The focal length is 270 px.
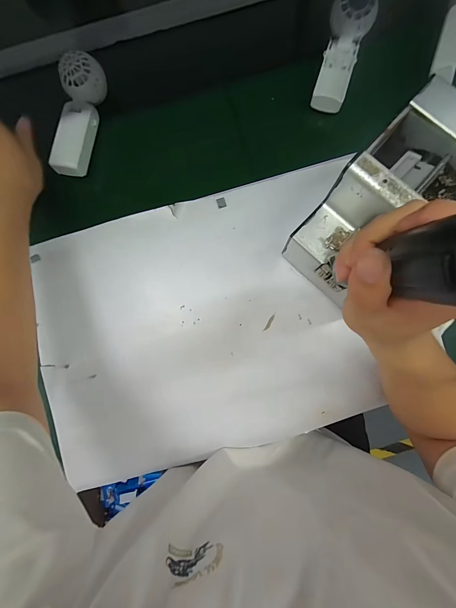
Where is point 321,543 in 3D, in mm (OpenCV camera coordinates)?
(73, 186, 213)

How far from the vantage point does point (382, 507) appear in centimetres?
25.8

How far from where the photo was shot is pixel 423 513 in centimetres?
24.3

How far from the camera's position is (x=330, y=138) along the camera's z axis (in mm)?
412

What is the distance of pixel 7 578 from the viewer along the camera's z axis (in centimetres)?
14.8

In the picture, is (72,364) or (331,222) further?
(72,364)

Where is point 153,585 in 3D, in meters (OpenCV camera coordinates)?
(-0.048, 0.182, 0.178)

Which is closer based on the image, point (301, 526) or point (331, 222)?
point (301, 526)

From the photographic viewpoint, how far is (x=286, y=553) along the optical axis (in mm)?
201

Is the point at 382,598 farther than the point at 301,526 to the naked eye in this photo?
No

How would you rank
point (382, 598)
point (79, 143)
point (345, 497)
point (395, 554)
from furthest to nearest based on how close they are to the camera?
point (79, 143) > point (345, 497) > point (395, 554) > point (382, 598)

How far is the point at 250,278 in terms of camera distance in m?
0.377

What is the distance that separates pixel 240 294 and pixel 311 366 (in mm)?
133

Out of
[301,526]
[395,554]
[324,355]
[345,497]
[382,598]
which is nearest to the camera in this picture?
[382,598]

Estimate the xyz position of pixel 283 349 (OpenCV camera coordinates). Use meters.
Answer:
(0.074, 0.061, 0.366)

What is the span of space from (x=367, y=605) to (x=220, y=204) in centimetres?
40.9

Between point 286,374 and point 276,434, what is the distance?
0.270 ft

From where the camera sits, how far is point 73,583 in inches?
6.51

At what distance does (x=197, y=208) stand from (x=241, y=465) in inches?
13.57

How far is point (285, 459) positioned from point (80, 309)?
34.1 cm

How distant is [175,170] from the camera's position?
42.8cm

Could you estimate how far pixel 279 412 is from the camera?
364 mm

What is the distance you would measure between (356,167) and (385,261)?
0.156m
